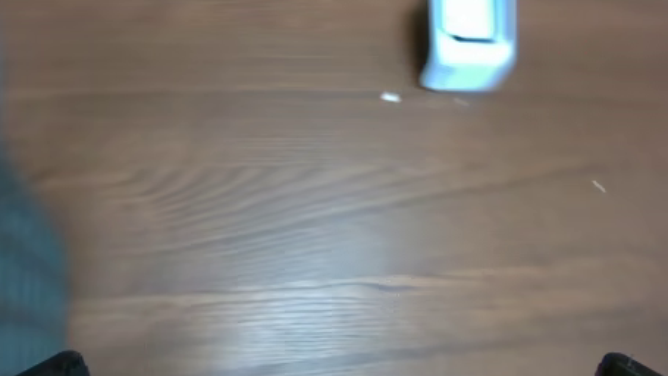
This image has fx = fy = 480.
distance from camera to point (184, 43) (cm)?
Around 52.1 centimeters.
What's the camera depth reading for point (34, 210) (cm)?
Around 42.5 centimeters.
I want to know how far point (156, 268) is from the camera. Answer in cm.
Around 43.1 centimeters.
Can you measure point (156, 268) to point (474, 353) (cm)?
Around 31.9 centimeters.
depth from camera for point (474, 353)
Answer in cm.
Around 46.8 centimeters.
